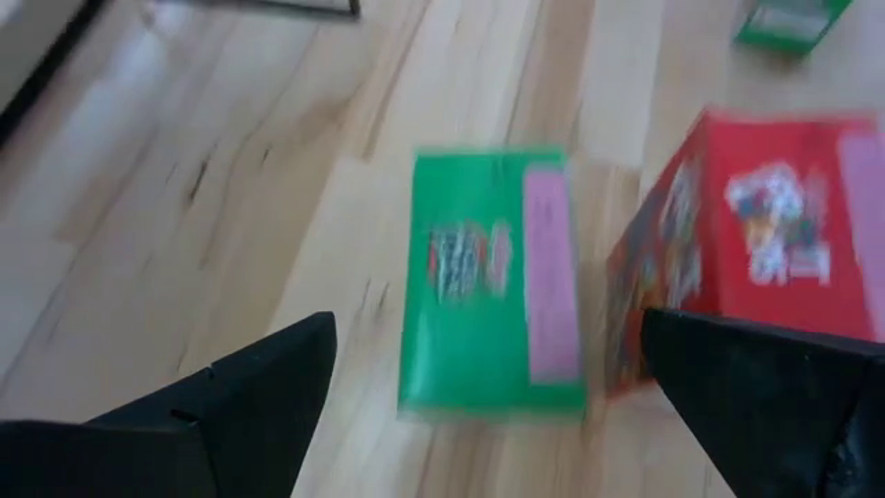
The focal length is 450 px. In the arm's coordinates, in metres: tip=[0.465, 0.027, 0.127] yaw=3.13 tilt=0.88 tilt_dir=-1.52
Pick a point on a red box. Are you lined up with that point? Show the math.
Red box: at (751, 244)
Going straight down, the gripper lands at: (491, 423)
Gap right in the image: about 0.065 m
Gap up in the image: about 0.018 m
Image right, in the arm's axes = (cos(yaw), sin(yaw)) = (cos(3.13), sin(3.13)) = (-1.000, 0.012)
Image up, in the arm's axes = (-sin(yaw), cos(yaw)) = (-0.012, -1.000)
Move = gap right * image right + gap up * image up = 0.065 * (-1.000, 0.012) + 0.018 * (-0.012, -1.000) = (-0.065, -0.017) m
New position = tip + move = (0.465, 0.027) + (-0.065, -0.017) = (0.400, 0.010) m
Distance to move = sqrt((-0.065)^2 + (-0.017)^2) = 0.067 m
Lined up (within 0.02 m)? 0.067 >= 0.02, so no
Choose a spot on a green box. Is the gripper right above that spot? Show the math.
Green box: at (784, 26)
Going straight down, the gripper lands at: (491, 423)
Gap right in the image: about 0.185 m
Gap up in the image: about 0.208 m
Image right, in the arm's axes = (cos(yaw), sin(yaw)) = (cos(3.13), sin(3.13)) = (-1.000, 0.012)
Image up, in the arm's axes = (-sin(yaw), cos(yaw)) = (-0.012, -1.000)
Move = gap right * image right + gap up * image up = 0.185 * (-1.000, 0.012) + 0.208 * (-0.012, -1.000) = (-0.187, -0.206) m
New position = tip + move = (0.465, 0.027) + (-0.187, -0.206) = (0.278, -0.179) m
Distance to move = sqrt((-0.187)^2 + (-0.206)^2) = 0.278 m
Lined up (within 0.02 m)? 0.278 >= 0.02, so no
